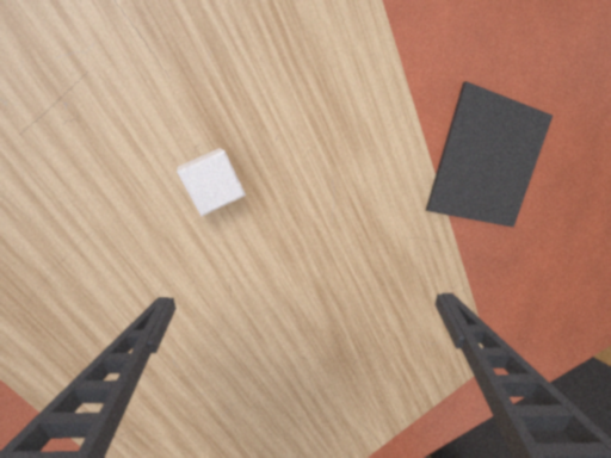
Q1. Quick one: depth of the spot at (32, 147) in millimetres?
A1. 193 mm

Q2. Which is closer to the camera if you compare the cube at (210, 181) and the tile at (488, 158)?
A2. The cube

Q3. What depth does the camera see the spot at (165, 100) at in millimetres?
A3. 209 mm

Q4. Depth to the spot at (407, 408), please. Report lengths in millimetres.
A4. 357 mm

Q5. Where along the depth axis is the spot at (375, 154), counting from the camera in millimetres?
A5. 267 mm

